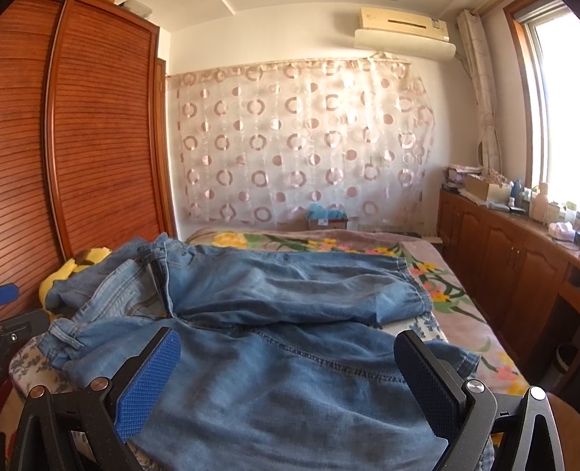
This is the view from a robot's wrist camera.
Query: how much further is the point at column 465, row 157 than the point at column 205, row 395 from the cam
(Unit: metres) Answer in a sentence.
Result: Depth-wise, the point at column 465, row 157 exceeds the point at column 205, row 395 by 1.65 m.
Query: how much further is the point at column 373, row 221 than the point at column 325, row 310 from the cam
(Unit: metres) Answer in a sentence.
Result: Depth-wise, the point at column 373, row 221 exceeds the point at column 325, row 310 by 1.80 m.
Query: Guess how far the point at column 165, row 129 is from the lens. (Unit: metres) Answer in a sentence.
Result: The point at column 165, row 129 is at a depth of 2.07 m.
Query: Camera-to-point at column 334, row 135 range? (Unit: metres) Answer in a sentence.
Result: In camera coordinates, the point at column 334, row 135 has a depth of 1.99 m.
Query: From the camera's point of view, is the point at column 373, row 189 more than 2.8 m away?
Result: No
Query: Between the point at column 373, row 189 and the point at column 325, row 310, what's the distance? (Unit: metres) Answer in a sentence.
Result: The distance of the point at column 373, row 189 from the point at column 325, row 310 is about 1.92 m.
Query: how far apart the point at column 465, row 157 and the point at column 373, row 221
(Unit: metres) Answer in a sentence.
Result: The point at column 465, row 157 and the point at column 373, row 221 sit about 1.08 m from each other.
Query: How much distance lies between the point at column 205, row 395 and the point at column 165, row 129, point to point? (Unit: metres) Answer in a sentence.
Result: The segment joining the point at column 205, row 395 and the point at column 165, row 129 has a length of 2.44 m.
